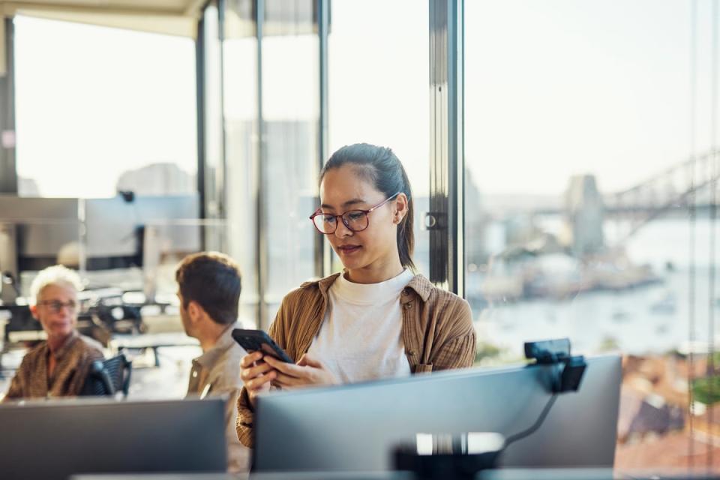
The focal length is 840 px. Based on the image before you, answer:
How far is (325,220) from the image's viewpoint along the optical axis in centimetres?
182

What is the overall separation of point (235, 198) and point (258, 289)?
0.92 metres

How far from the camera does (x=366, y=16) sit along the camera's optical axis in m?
2.88

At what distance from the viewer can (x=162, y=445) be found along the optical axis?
93cm

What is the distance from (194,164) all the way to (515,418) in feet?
19.0

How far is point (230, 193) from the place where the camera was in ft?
17.9

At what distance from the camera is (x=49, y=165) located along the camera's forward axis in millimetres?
6055

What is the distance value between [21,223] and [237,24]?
1.75m

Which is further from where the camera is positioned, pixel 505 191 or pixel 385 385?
pixel 505 191

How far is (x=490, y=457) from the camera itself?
821 millimetres

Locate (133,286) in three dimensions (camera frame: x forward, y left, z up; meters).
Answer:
(4.58, 1.23, -0.25)

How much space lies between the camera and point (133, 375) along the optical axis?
4.64 m

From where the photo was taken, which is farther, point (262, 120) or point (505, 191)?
point (262, 120)

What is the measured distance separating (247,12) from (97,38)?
195 cm

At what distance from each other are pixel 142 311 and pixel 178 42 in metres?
2.69

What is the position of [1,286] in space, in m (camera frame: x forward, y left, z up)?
(4.27, 1.82, -0.23)

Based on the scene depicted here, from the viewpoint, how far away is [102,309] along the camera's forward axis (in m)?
4.54

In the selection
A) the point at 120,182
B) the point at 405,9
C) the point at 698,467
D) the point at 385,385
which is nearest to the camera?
the point at 385,385

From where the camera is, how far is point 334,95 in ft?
11.0

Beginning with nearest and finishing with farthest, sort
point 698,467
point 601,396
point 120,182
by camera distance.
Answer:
point 601,396 → point 698,467 → point 120,182

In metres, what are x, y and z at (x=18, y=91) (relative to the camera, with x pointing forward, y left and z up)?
(5.98, 2.43, 1.06)

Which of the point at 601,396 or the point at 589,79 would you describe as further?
the point at 589,79

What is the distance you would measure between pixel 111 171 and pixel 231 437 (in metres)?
4.57
